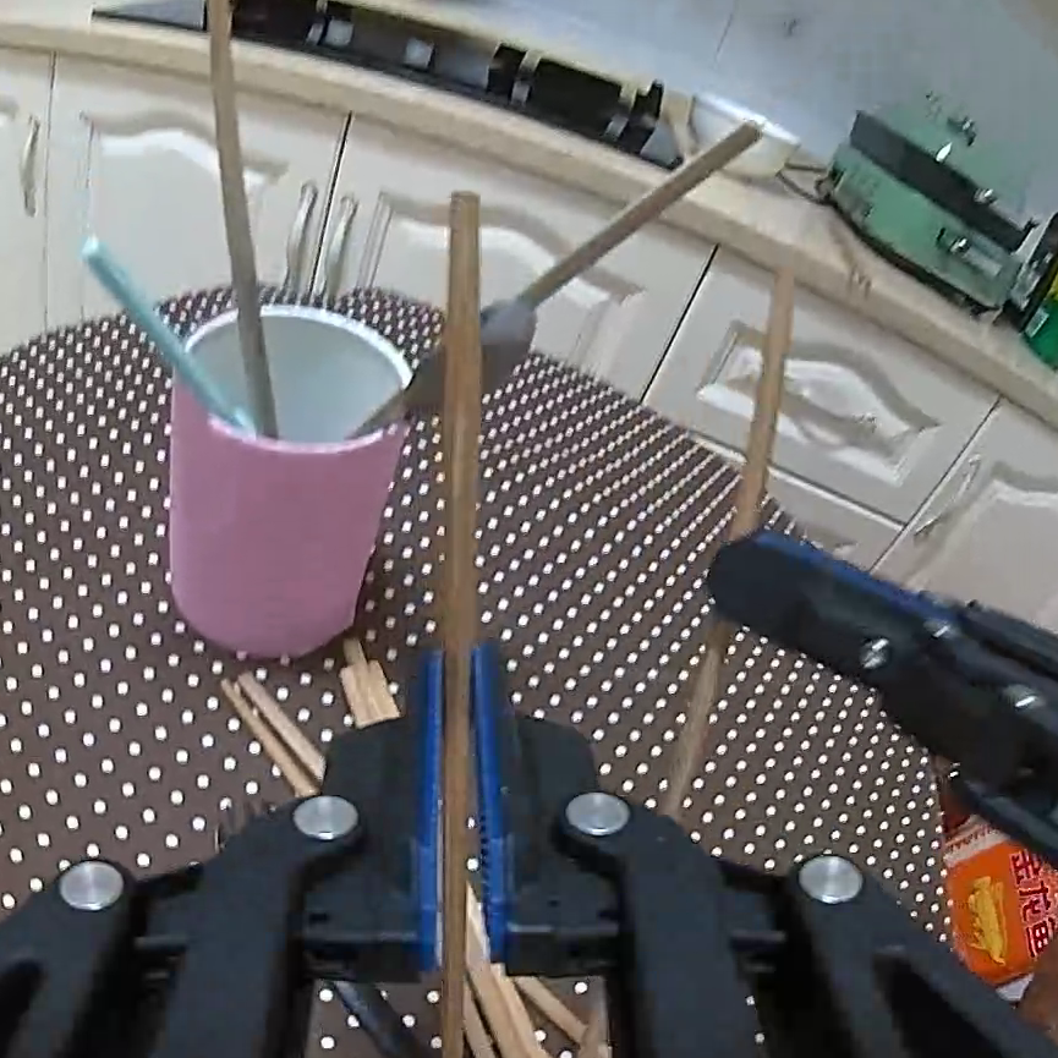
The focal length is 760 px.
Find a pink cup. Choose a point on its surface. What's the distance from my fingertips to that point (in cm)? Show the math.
Where the fingertips would meet: pixel (446, 675), depth ≈ 13.1 cm
Pink cup: pixel (274, 524), depth ≈ 23.7 cm
Forward = object depth − fingertip depth = 23.7 − 13.1 = 10.6 cm
Right of the fingertips ≈ -5.5 cm
Down from the fingertips ≈ -2.0 cm
Total distance = √(forward² + right² + down²) = √(10.6² + (-5.5)² + (-2.0)²) = 12.1 cm
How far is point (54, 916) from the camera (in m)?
0.058
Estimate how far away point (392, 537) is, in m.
0.352
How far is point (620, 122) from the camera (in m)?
0.881
